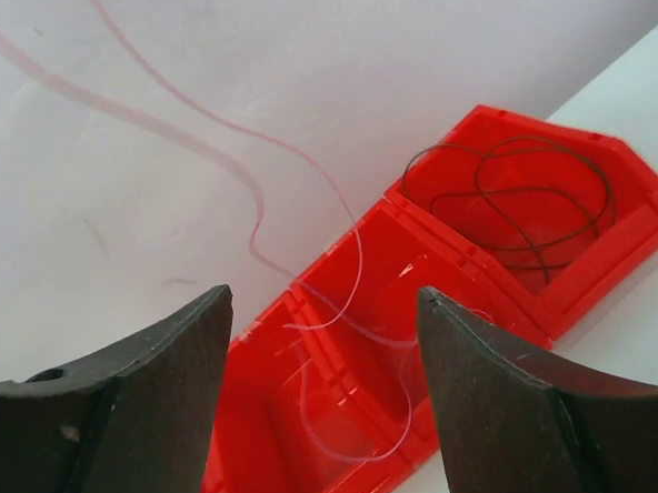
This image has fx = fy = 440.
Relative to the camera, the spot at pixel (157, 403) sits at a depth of 9 cm.
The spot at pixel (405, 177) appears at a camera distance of 39 cm.
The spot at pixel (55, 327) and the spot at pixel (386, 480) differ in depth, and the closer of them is the spot at pixel (386, 480).
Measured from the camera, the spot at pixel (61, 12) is 32 cm away.
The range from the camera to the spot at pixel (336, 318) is 39 cm.
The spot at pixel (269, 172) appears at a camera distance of 43 cm.
